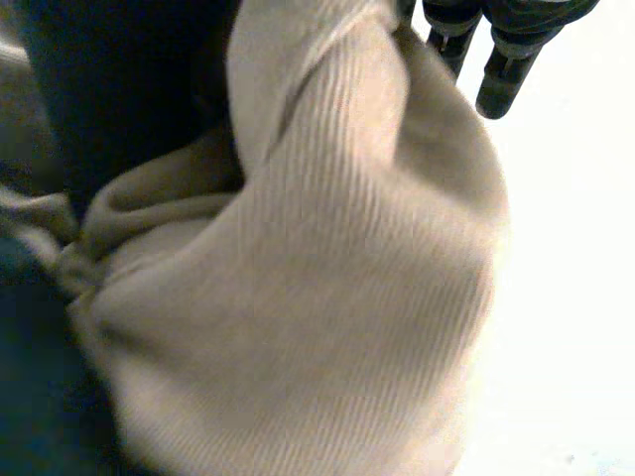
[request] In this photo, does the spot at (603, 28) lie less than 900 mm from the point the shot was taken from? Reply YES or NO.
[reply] YES
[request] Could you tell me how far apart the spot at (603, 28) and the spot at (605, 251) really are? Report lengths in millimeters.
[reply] 318 mm
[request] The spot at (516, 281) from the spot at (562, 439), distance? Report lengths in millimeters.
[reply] 190 mm
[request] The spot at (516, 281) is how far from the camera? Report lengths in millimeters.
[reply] 495 mm
